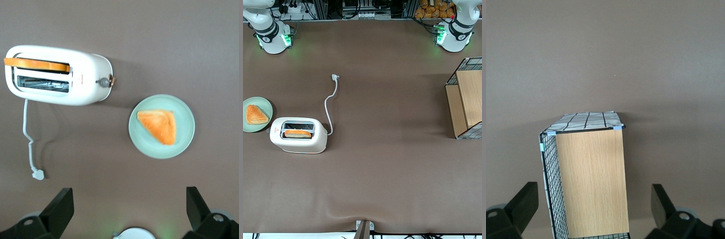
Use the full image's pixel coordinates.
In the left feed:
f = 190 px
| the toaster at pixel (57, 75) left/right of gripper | left |
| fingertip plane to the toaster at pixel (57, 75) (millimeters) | 305 |
